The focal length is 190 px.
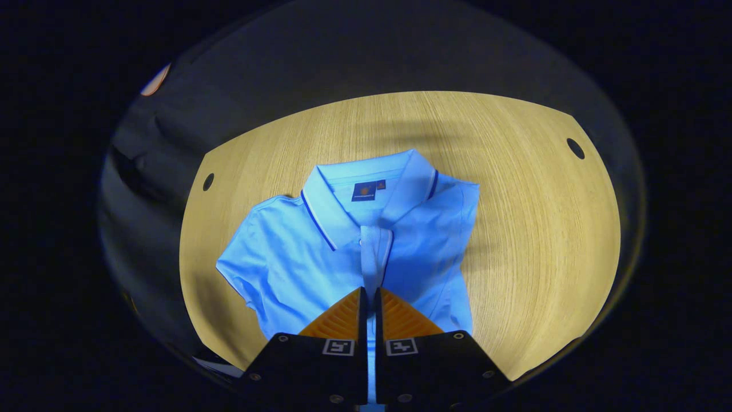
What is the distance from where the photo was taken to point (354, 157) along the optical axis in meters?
0.242

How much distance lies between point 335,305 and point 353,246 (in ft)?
0.311

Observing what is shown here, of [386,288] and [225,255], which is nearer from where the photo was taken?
[386,288]

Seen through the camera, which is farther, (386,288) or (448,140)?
(448,140)

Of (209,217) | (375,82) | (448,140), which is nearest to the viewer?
(448,140)

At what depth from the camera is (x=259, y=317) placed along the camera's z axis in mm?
191

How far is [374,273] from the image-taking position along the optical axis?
151 millimetres

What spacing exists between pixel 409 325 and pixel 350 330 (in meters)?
0.034

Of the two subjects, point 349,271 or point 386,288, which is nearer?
point 386,288

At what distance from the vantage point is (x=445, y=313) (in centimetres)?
14.0

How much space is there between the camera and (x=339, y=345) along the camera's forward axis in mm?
61

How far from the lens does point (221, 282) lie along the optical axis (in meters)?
0.238

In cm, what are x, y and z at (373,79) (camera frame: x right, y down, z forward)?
(1.1, -25.7, 24.0)

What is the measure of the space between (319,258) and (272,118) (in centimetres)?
35.3

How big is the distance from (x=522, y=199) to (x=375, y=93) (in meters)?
0.315

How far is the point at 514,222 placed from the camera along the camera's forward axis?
0.535 ft

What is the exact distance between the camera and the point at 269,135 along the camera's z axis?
12.27 inches

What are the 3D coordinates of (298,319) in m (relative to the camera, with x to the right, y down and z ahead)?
(-0.087, 0.156, 0.181)

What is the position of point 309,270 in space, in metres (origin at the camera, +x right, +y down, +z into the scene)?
(-0.070, 0.082, 0.203)

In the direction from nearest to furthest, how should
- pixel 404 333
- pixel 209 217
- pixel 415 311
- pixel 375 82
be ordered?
pixel 404 333 → pixel 415 311 → pixel 375 82 → pixel 209 217

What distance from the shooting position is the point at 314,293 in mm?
192

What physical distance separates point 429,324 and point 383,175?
17.9cm

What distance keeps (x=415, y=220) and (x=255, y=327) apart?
0.307m
